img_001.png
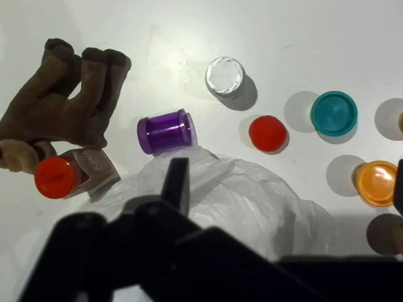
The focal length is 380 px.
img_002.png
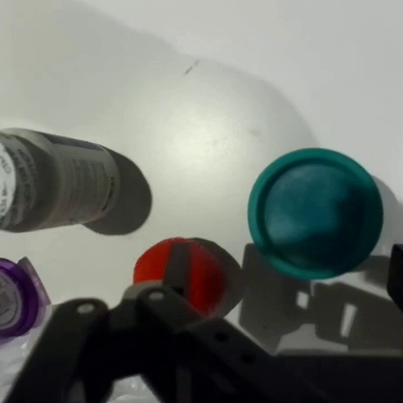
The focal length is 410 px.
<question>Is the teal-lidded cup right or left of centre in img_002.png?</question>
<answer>Right</answer>
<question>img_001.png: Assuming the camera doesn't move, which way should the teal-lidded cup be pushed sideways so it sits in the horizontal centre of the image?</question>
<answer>Left</answer>
